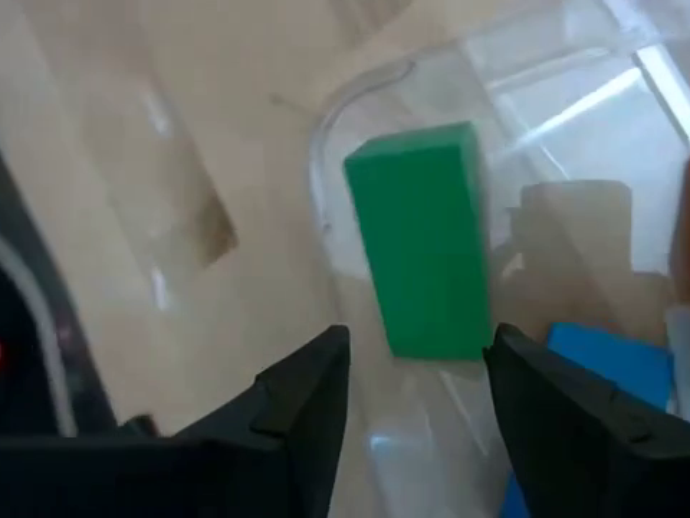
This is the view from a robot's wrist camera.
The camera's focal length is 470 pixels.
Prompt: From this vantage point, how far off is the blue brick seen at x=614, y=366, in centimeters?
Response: 10.7 centimeters

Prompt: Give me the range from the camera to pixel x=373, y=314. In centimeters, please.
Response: 14.3 centimeters

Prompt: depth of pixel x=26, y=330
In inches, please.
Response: 8.4 inches

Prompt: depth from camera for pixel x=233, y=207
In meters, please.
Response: 0.163 meters

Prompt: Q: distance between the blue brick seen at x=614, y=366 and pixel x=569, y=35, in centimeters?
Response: 8.4 centimeters

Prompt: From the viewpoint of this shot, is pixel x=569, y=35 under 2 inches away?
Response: no

